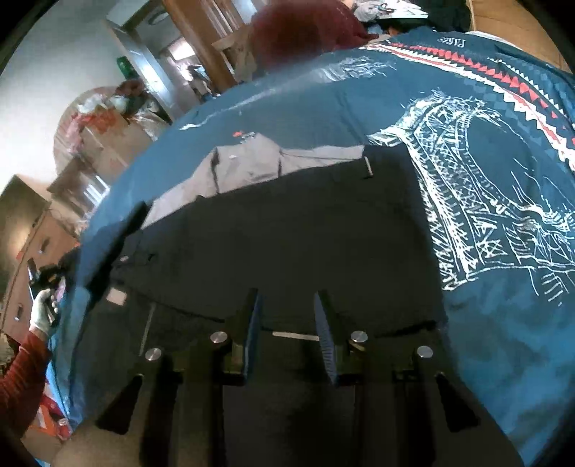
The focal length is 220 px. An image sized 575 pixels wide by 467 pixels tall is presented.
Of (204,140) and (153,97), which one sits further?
(153,97)

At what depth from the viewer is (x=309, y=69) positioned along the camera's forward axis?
2.227 feet

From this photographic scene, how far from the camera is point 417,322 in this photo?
0.134 m

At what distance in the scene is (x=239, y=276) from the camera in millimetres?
225

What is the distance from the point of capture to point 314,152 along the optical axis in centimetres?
31.4

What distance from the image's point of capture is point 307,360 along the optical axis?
156 mm

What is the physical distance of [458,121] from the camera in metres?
0.218

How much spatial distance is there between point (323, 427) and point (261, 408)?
5.3 centimetres

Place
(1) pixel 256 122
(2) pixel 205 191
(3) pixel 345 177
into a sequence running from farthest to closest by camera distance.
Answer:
1. (1) pixel 256 122
2. (2) pixel 205 191
3. (3) pixel 345 177

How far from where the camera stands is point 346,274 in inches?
7.31

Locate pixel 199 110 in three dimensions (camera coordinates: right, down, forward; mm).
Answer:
(-413, -619, 883)

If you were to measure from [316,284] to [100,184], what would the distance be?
1.727m

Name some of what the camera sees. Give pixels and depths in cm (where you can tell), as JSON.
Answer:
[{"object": "blue printed cloth", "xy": [502, 341]}, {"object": "dark garment", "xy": [288, 230], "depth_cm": 23.7}]

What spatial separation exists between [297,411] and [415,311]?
117mm

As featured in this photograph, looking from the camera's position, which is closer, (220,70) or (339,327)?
(339,327)

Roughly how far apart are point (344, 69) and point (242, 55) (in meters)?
1.038

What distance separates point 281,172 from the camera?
314 mm

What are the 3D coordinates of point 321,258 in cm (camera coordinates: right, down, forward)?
(3.3, 1.8, 20.4)
